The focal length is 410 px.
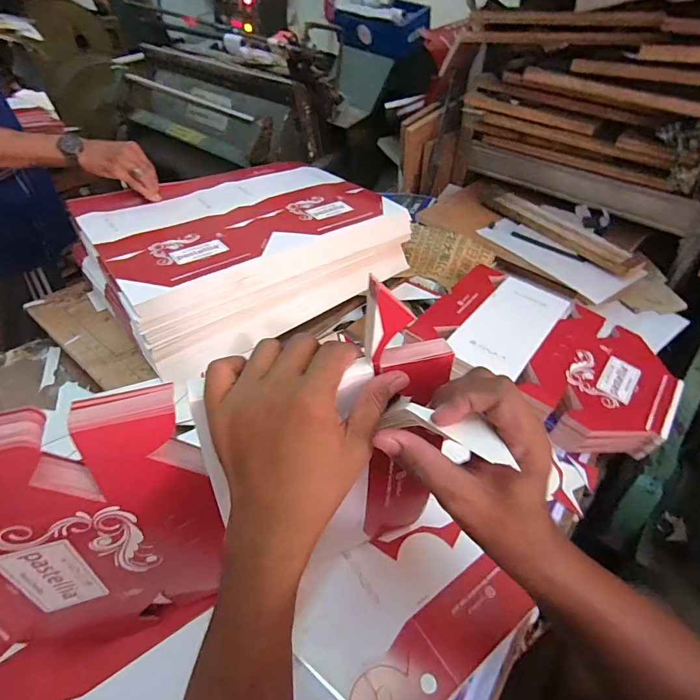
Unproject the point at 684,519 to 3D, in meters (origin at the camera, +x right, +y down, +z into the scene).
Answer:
(0.521, 0.264, 0.648)

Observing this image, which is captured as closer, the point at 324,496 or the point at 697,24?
the point at 324,496

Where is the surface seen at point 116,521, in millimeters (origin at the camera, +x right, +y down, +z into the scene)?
(-164, 120, 292)

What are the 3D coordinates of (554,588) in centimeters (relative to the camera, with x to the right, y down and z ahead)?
(13.4, 15.6, 27.1)

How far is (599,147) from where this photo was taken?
842mm

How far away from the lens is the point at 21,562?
285 mm

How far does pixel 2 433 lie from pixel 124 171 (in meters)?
0.72

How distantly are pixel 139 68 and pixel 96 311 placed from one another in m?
1.27

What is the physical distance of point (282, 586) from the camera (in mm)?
236

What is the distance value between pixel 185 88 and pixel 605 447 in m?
1.66

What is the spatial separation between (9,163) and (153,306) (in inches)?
19.42

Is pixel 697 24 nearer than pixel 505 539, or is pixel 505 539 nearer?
pixel 505 539

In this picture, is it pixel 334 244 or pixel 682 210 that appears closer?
pixel 334 244

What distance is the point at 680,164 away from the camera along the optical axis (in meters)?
0.75

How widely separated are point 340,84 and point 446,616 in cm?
135.6

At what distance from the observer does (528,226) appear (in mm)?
928

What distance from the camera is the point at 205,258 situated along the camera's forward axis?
688 mm

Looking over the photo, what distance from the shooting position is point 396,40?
1167mm

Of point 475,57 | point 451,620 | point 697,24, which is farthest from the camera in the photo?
point 475,57

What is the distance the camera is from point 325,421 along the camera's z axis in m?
0.24

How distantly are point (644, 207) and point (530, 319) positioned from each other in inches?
17.04

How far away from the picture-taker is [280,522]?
0.23 meters

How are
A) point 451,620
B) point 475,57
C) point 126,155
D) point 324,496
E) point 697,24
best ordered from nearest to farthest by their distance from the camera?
point 324,496, point 451,620, point 697,24, point 126,155, point 475,57
